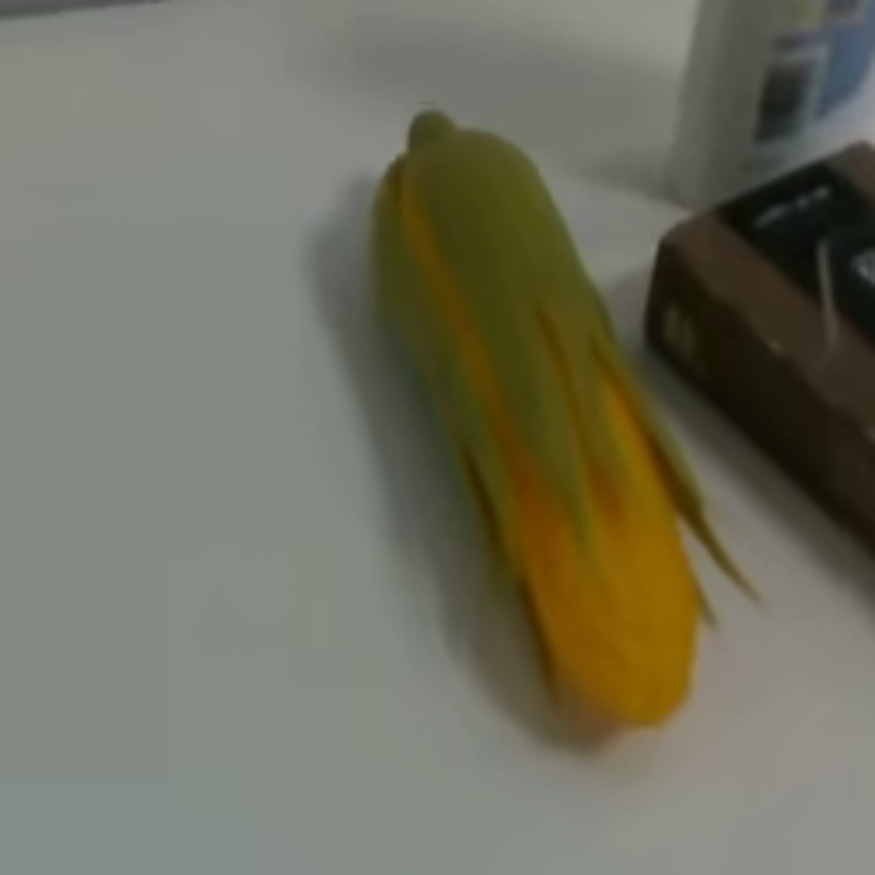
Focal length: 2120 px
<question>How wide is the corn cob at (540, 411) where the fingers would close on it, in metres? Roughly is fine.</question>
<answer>0.05</answer>
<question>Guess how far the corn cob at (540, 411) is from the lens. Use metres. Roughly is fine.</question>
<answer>0.53</answer>
